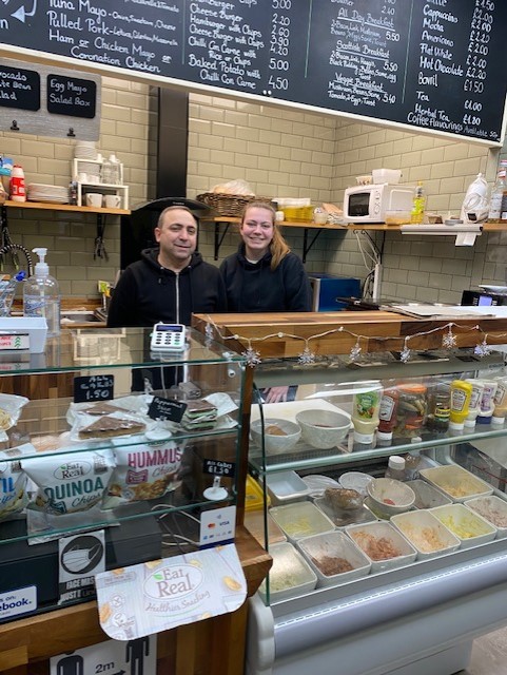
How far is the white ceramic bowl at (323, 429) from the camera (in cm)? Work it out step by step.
Endpoints: (296, 422), (351, 422)
Real size ≈ 15.8 cm
Apparent size = 351 - 296 = 55 px
Focal length ≈ 510 px
Depth = focal length * real size / apparent size = 510 * 15.8 / 55 = 146.5 cm
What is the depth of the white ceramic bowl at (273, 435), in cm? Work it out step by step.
Endpoints: (250, 436), (301, 436)
Real size ≈ 13.8 cm
Apparent size = 301 - 250 = 51 px
Depth = focal length * real size / apparent size = 510 * 13.8 / 51 = 138.0 cm
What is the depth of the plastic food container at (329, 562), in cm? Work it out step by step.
Endpoints: (323, 532), (349, 581)
Real size ≈ 16.1 cm
Apparent size = sqrt((349 - 323)^2 + (581 - 532)^2) = 55 px
Depth = focal length * real size / apparent size = 510 * 16.1 / 55 = 149.3 cm
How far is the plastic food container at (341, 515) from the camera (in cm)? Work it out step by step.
Endpoints: (314, 505), (375, 515)
Real size ≈ 20.6 cm
Apparent size = sqrt((375 - 314)^2 + (515 - 505)^2) = 62 px
Depth = focal length * real size / apparent size = 510 * 20.6 / 62 = 169.5 cm
